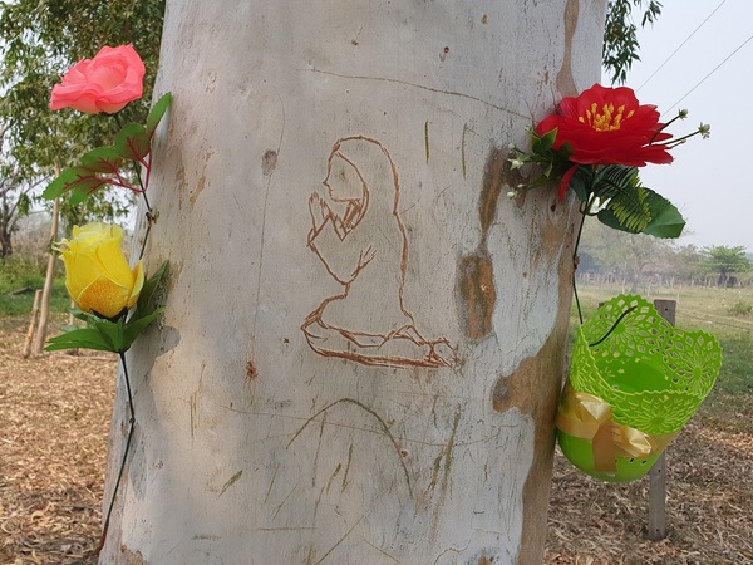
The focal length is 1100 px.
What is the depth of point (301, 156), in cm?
83.4
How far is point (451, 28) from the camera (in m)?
0.844
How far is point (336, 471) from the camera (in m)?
0.827
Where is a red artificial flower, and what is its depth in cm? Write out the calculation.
Pixel: (609, 128)
Opposite edges: (545, 118), (670, 137)
Apparent size = sqrt((670 - 545)^2 + (137 - 118)^2) = 126 px
Physical size: about 10.3 cm
Distance from the camera = focal length * physical size / apparent size = 1100 * 10.3 / 126 = 89.9 cm
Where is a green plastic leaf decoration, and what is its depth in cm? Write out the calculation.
Pixel: (113, 328)
Opposite edges: (48, 350), (167, 269)
Apparent size = sqrt((167 - 48)^2 + (350 - 269)^2) = 144 px
Physical size: about 11.8 cm
Distance from the camera = focal length * physical size / apparent size = 1100 * 11.8 / 144 = 90.1 cm
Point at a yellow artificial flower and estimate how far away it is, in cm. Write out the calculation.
Pixel: (99, 270)
Opposite edges: (82, 226), (118, 313)
Apparent size = sqrt((118 - 82)^2 + (313 - 226)^2) = 94 px
Physical size: about 7.7 cm
Distance from the camera = focal length * physical size / apparent size = 1100 * 7.7 / 94 = 90.1 cm
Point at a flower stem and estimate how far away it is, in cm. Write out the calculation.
Pixel: (122, 460)
Opposite edges: (97, 553), (124, 352)
Apparent size = sqrt((124 - 97)^2 + (553 - 352)^2) = 203 px
Physical size: about 16.7 cm
Distance from the camera = focal length * physical size / apparent size = 1100 * 16.7 / 203 = 90.5 cm
